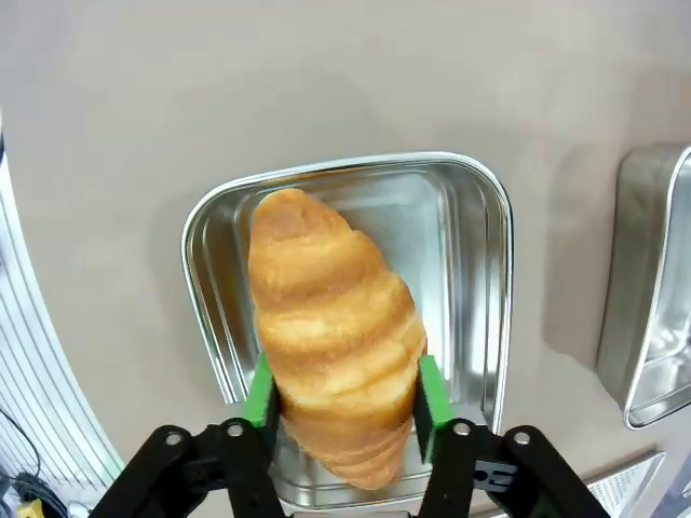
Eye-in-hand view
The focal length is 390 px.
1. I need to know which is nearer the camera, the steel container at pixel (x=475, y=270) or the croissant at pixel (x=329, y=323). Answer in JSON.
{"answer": "croissant"}
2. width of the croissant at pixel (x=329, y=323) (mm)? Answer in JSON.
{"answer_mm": 52}
